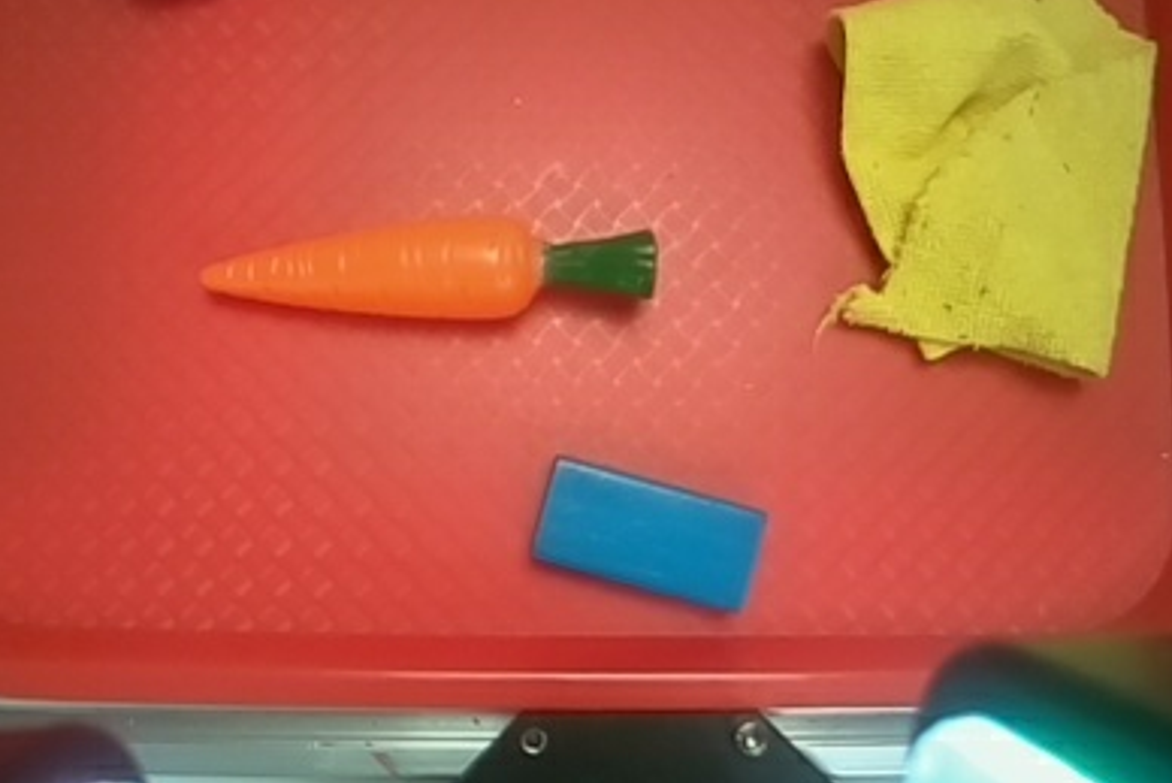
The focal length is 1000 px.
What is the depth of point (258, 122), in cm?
29.5
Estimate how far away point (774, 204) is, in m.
0.296
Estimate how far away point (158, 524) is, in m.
0.284
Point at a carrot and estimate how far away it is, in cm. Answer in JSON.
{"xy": [391, 267], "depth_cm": 27.1}
